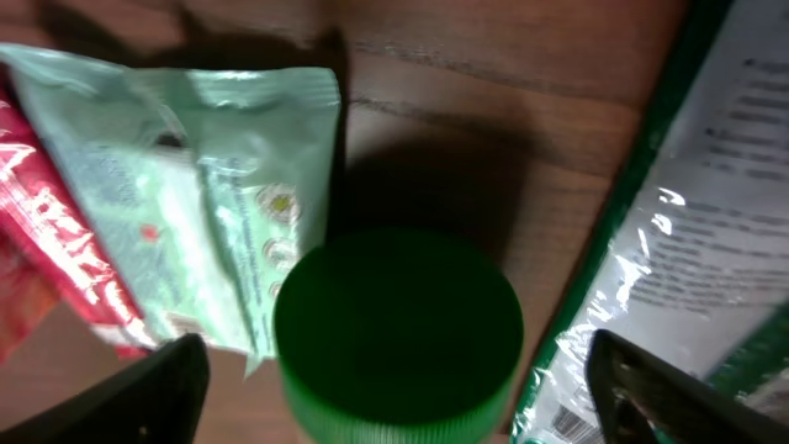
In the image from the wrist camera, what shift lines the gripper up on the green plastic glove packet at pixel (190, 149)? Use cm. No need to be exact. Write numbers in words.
left five centimetres, up five centimetres

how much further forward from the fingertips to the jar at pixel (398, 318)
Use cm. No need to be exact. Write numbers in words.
one centimetre

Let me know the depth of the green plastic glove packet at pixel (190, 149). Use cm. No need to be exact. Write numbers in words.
ten centimetres

